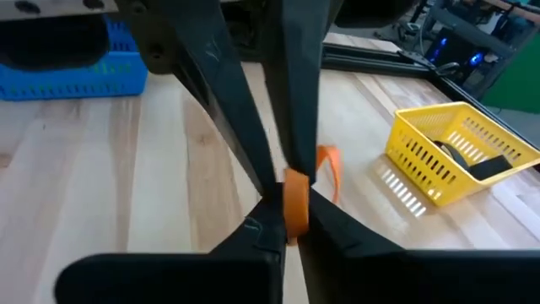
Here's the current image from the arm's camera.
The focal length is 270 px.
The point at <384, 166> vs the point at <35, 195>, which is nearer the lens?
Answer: the point at <35, 195>
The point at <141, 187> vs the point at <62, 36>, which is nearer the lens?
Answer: the point at <62, 36>
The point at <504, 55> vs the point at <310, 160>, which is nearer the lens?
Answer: the point at <310, 160>
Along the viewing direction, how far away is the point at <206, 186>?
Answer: 24.5 cm
